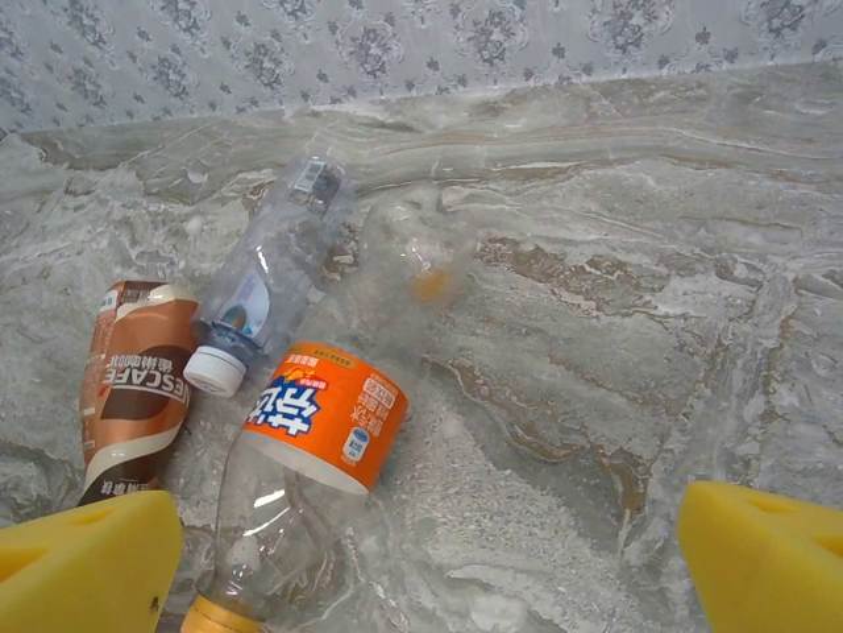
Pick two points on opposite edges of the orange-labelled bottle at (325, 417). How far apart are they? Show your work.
Real span ≈ 6.5 cm
Edge pixels: (266, 388), (388, 448)
Apparent span = √((388 − 266)² + (448 − 388)²) = 136 px
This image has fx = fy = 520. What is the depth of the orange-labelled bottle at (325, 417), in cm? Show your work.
Distance = focal length × real span / apparent span = 520 × 6.5 / 136 = 24.9 cm
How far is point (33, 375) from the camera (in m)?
0.378
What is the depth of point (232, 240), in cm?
42.1
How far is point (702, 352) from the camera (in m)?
0.278
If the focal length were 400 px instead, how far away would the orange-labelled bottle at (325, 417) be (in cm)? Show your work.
Distance = focal length × real span / apparent span = 400 × 6.5 / 136 = 19.1 cm
